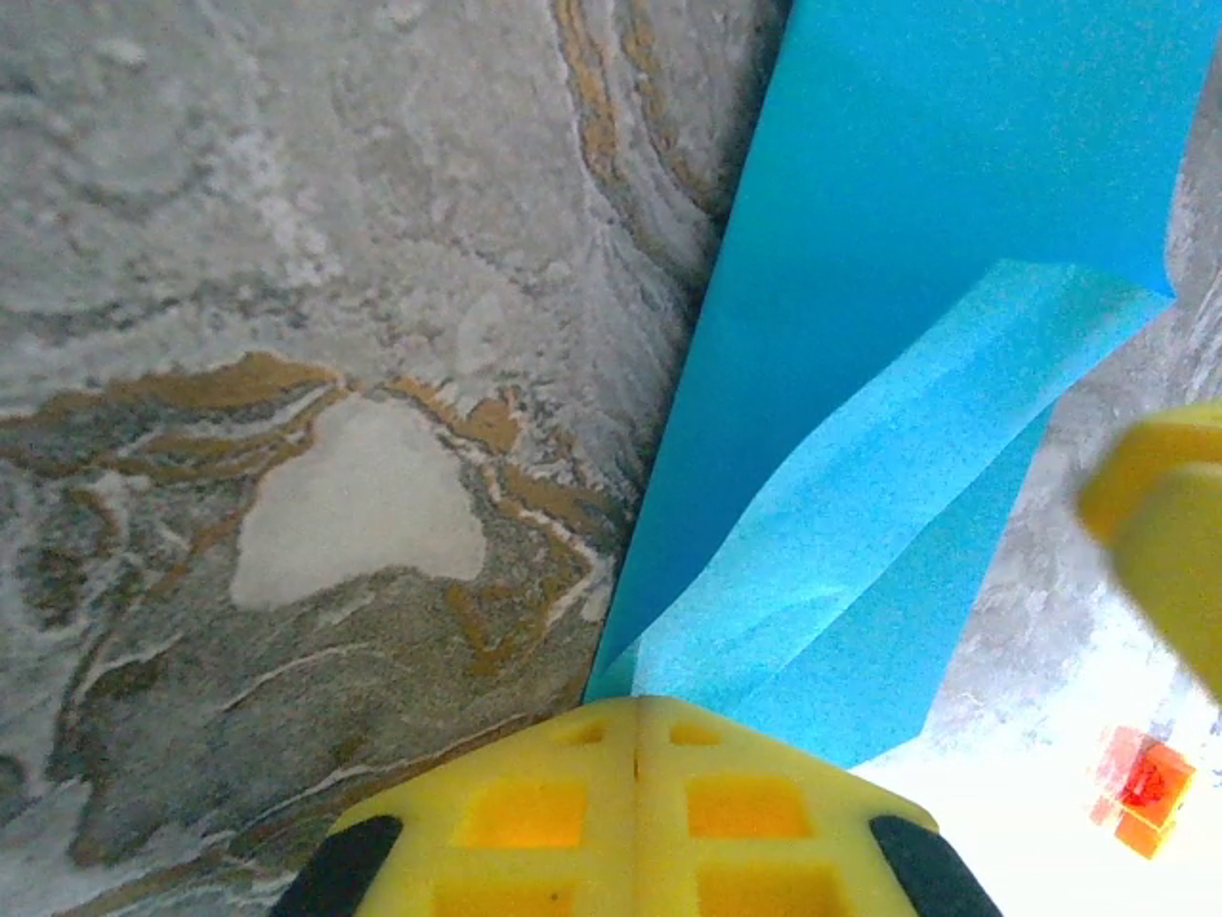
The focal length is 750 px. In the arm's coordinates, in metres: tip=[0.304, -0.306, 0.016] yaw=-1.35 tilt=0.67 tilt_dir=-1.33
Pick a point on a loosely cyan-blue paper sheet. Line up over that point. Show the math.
Loosely cyan-blue paper sheet: pixel (948, 228)
Spot straight below the gripper: (623, 734)
Error right in the image: about 0.050 m
Error up in the image: about 0.057 m
Image right, in the arm's axes = (cos(yaw), sin(yaw)) = (cos(-1.35), sin(-1.35)) = (0.219, -0.976)
Image up, in the arm's axes = (-sin(yaw), cos(yaw)) = (0.976, 0.219)
Move = error right * image right + error up * image up = 0.050 * (0.219, -0.976) + 0.057 * (0.976, 0.219) = (0.067, -0.036) m
Target = tip + move = (0.304, -0.306) + (0.067, -0.036) = (0.371, -0.342) m
Length of the move = sqrt(0.067^2 + (-0.036)^2) = 0.076 m
Already lined up (within 0.02 m)? 0.076 >= 0.02, so no
